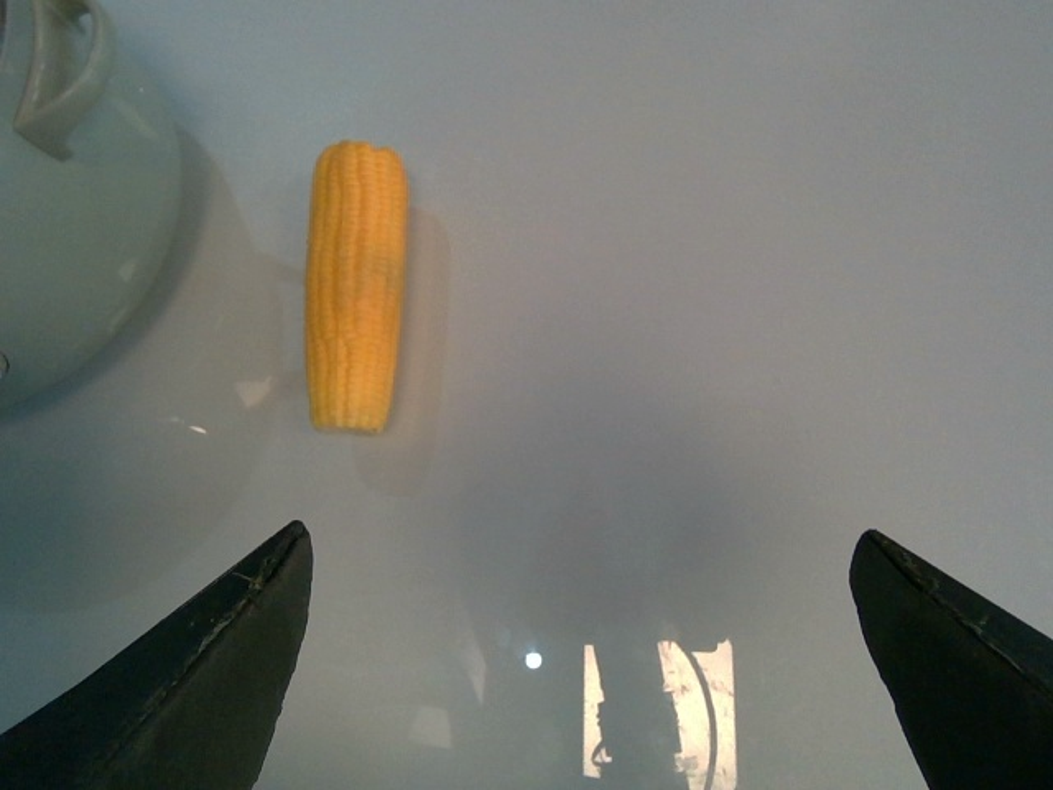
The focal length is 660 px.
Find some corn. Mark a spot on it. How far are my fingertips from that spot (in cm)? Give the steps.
Where the fingertips would meet: pixel (578, 549), depth ~ 10.0 cm
Corn: pixel (359, 193), depth ~ 32.7 cm
Ahead = object depth - fingertip depth = 32.7 - 10.0 = 22.7 cm
Right of the fingertips ~ -9.2 cm
Down from the fingertips ~ -12.7 cm
Distance = sqrt(ahead**2 + right**2 + down**2) = sqrt(22.7**2 + (-9.2)**2 + (-12.7)**2) = 27.6 cm
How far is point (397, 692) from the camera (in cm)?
32.4
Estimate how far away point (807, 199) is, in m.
0.359
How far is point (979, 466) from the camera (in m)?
0.317
